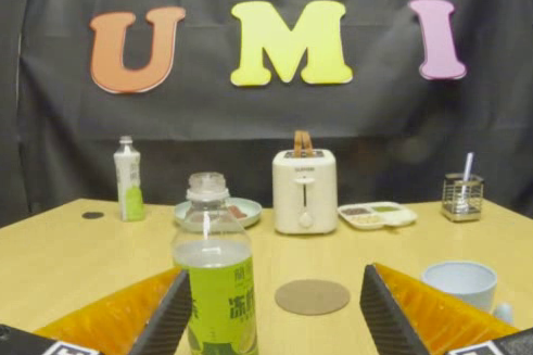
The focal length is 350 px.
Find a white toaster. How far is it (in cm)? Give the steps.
Position in the image: (304, 190)
Opposite edges: (273, 191), (335, 191)
Size in pixels = 335 − 273 = 62 px
Physical size ≈ 12.1 cm
Distance from the camera = focal length × physical size ÷ size in pixels = 350 × 12.1 ÷ 62 = 68.3 cm
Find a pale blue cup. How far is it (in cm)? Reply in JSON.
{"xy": [461, 280], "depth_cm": 28.8}
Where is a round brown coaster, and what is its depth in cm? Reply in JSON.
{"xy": [313, 298], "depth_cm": 38.1}
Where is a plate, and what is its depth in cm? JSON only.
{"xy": [244, 207], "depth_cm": 81.4}
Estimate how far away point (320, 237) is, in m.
0.644
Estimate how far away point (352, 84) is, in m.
0.908
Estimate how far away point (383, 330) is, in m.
0.106
